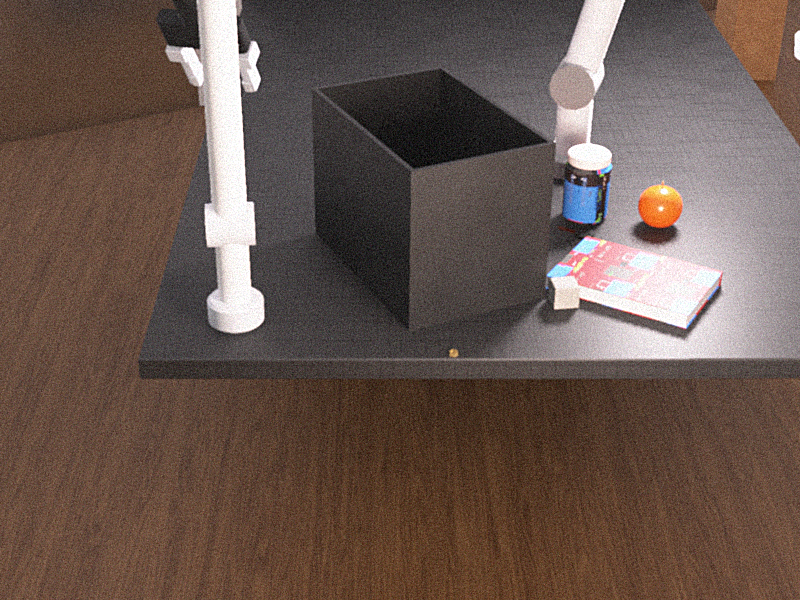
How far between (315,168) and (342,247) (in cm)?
12.1

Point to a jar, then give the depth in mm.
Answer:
[586,184], 1861 mm

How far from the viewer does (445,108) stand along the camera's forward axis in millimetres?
1843

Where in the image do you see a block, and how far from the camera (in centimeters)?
(564, 292), 167.7 centimeters

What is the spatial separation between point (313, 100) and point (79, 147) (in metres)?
2.17

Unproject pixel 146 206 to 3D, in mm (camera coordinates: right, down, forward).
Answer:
(-670, -247, 3440)

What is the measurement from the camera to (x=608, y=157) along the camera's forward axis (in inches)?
73.18

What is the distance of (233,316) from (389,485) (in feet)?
2.95

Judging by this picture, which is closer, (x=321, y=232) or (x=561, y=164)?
(x=321, y=232)

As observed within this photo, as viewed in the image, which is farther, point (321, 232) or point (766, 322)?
point (321, 232)

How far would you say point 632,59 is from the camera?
251.3 centimetres

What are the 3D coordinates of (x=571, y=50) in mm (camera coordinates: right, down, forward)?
(257, -374, 1953)

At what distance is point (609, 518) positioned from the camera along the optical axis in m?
2.35

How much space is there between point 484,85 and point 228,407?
834 millimetres

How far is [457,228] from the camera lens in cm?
159.7

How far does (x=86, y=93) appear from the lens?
151.49 inches

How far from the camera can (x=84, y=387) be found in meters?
2.70

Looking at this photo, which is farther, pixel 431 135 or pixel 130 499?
pixel 130 499

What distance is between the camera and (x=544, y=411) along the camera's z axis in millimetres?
2643
